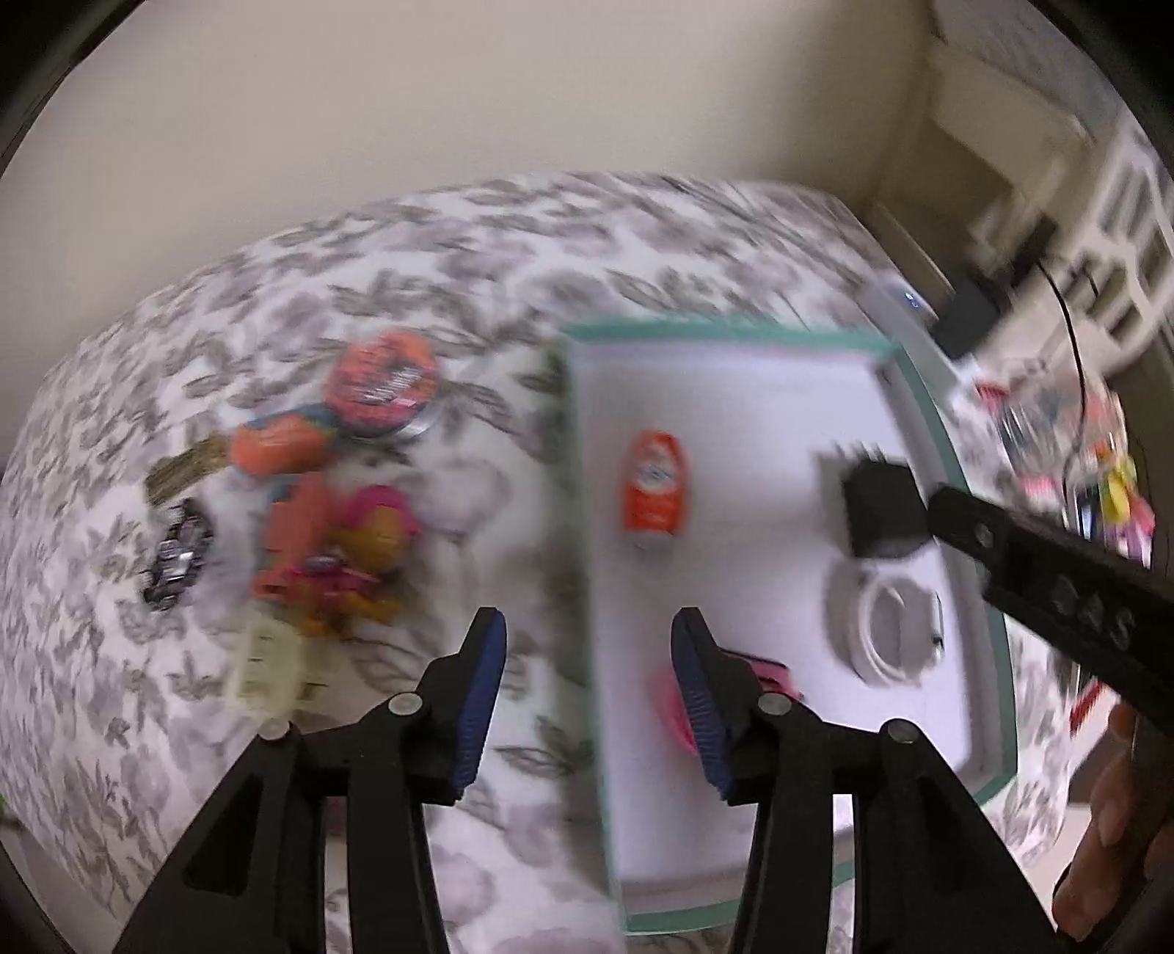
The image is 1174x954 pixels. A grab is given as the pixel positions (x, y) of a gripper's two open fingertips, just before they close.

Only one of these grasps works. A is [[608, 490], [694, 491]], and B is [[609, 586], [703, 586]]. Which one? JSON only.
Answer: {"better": "A", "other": "misses"}

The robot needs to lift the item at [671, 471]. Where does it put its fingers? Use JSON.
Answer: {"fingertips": [[602, 491], [701, 500]]}

